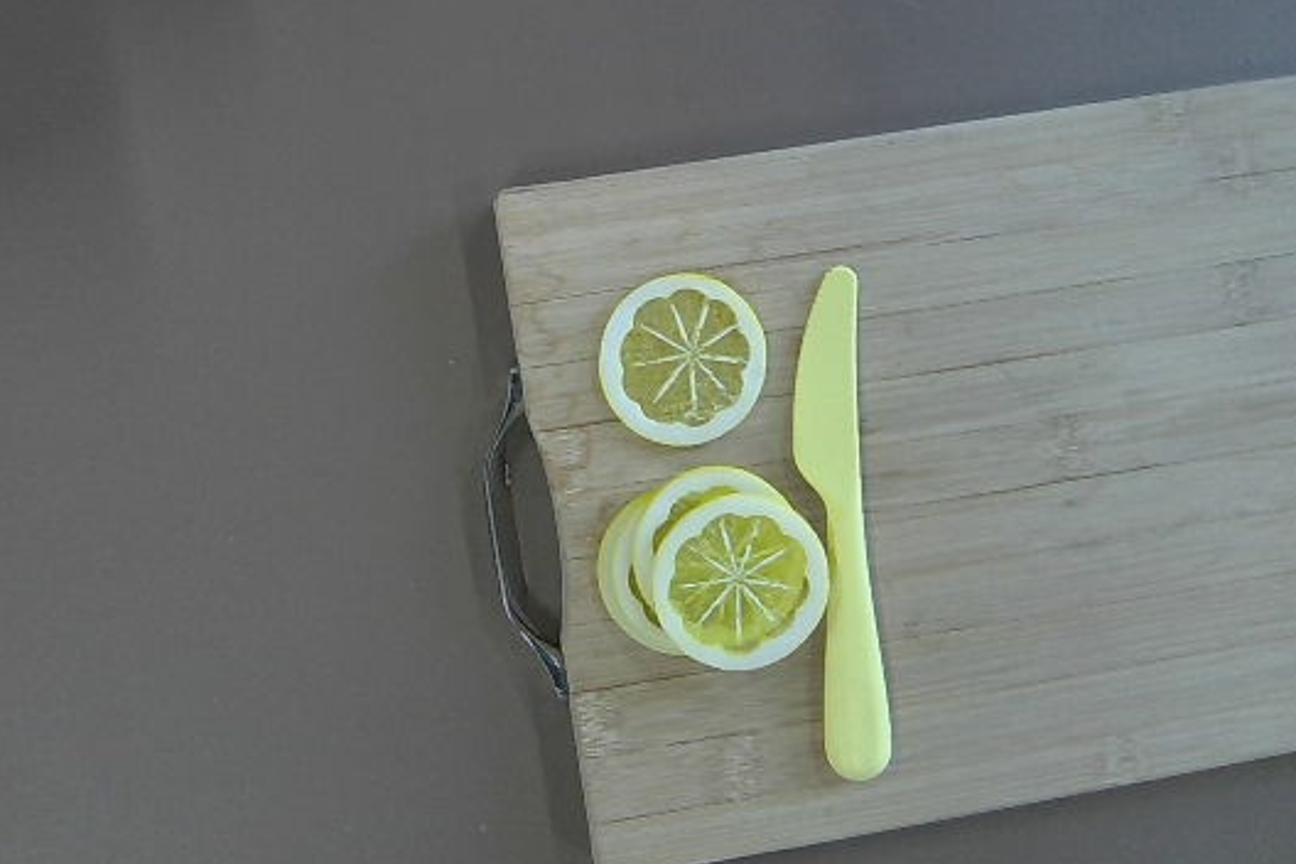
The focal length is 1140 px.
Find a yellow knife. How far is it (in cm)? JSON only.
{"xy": [825, 433], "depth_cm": 39.1}
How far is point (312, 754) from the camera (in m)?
0.39
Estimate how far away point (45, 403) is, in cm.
39.5
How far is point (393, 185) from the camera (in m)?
0.41
